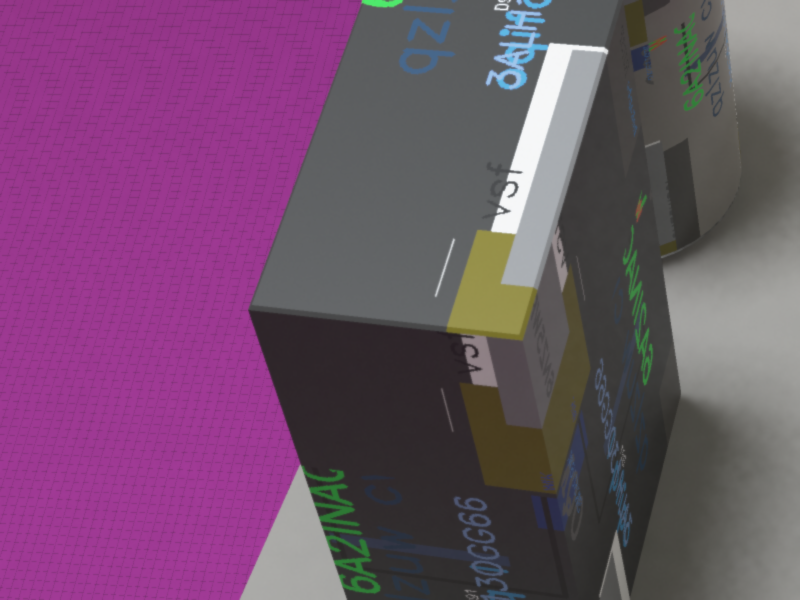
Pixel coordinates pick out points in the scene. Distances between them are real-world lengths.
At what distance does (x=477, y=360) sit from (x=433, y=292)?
0.055 ft

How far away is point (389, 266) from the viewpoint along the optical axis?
56.8cm

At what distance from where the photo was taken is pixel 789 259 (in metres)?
0.743

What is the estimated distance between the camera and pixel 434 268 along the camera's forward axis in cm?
56.6

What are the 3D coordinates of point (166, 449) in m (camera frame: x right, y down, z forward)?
(-0.193, 0.124, 2.250)

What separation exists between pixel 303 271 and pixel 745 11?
0.898 feet

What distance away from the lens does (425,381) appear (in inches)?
22.53

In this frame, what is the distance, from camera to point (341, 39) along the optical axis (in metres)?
2.512

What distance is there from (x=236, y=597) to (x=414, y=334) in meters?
1.609

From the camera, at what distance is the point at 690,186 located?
2.392 ft

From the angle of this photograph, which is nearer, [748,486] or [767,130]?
[748,486]

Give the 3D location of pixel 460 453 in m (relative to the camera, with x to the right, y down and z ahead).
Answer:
(0.013, 0.033, 0.591)

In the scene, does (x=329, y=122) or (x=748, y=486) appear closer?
(x=329, y=122)

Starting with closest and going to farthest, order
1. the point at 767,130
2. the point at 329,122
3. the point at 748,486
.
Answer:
1. the point at 329,122
2. the point at 748,486
3. the point at 767,130

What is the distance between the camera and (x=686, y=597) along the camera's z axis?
682mm

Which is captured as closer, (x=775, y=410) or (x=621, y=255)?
(x=621, y=255)

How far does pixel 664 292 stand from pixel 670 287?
0.195 feet

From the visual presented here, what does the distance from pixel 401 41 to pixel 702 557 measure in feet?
0.542

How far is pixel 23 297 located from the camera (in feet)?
7.811

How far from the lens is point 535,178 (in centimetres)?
57.7

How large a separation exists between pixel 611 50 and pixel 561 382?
7.5 cm

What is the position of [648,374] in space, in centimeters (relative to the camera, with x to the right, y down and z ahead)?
(6.2, 1.9, 67.6)

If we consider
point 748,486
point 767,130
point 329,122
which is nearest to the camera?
point 329,122
